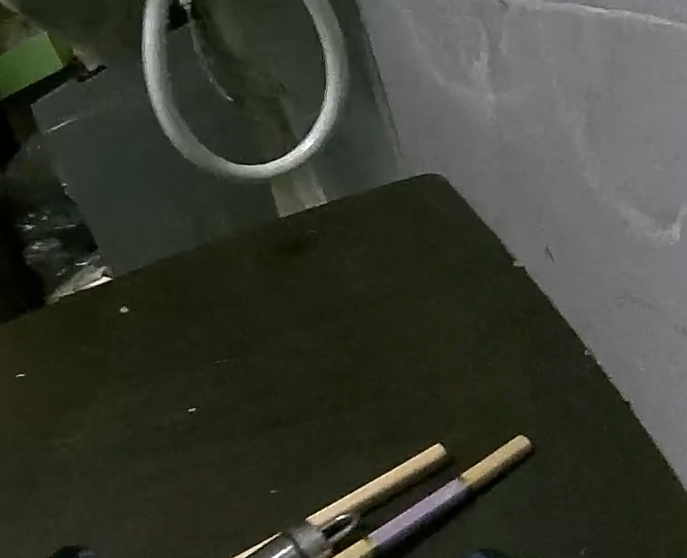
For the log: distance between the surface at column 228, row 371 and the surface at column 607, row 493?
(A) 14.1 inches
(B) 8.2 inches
(B)
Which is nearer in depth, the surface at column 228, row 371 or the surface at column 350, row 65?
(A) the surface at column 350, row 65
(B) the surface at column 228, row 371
(B)
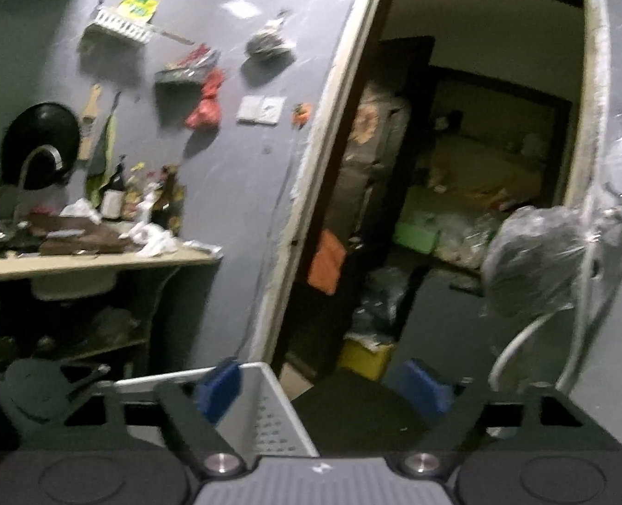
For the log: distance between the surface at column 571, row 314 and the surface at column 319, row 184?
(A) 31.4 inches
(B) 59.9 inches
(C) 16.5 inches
(A)
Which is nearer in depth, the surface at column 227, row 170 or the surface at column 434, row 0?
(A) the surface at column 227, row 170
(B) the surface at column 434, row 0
(A)
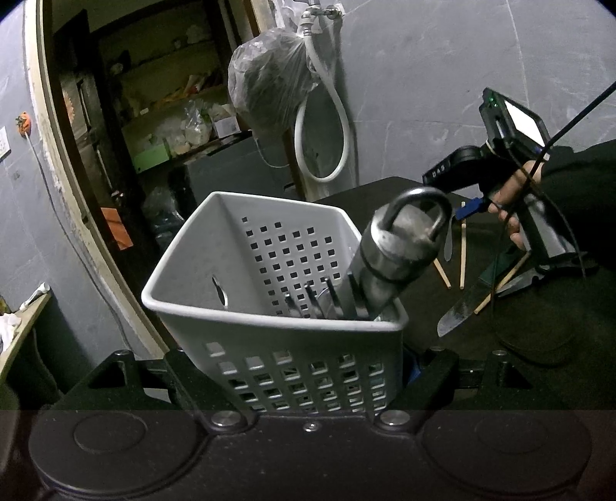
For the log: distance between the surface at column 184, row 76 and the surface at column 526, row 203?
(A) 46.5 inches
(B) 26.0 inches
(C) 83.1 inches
(C)
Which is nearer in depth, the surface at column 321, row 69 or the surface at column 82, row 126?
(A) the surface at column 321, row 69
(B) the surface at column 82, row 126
(A)
